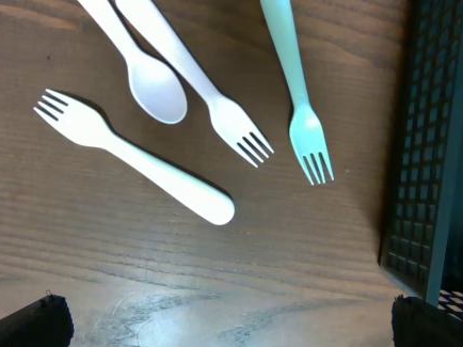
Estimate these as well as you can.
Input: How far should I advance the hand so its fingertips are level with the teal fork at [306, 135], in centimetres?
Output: 17.9
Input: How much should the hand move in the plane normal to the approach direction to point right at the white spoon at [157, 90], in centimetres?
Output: 4.9 left, then 2.9 up
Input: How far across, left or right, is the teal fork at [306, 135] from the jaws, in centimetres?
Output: 6.0 right
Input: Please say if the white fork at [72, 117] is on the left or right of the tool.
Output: left
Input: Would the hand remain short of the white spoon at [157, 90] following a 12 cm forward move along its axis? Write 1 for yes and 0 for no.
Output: 1
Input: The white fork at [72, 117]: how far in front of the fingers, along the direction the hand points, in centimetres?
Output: 17.1
